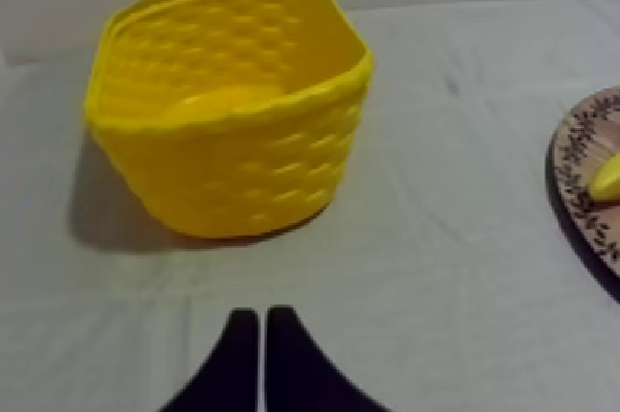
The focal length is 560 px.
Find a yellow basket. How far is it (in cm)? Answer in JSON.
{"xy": [231, 72], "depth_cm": 53.8}
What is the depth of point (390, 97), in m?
0.509
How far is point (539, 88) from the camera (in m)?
0.487
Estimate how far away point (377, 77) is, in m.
0.538
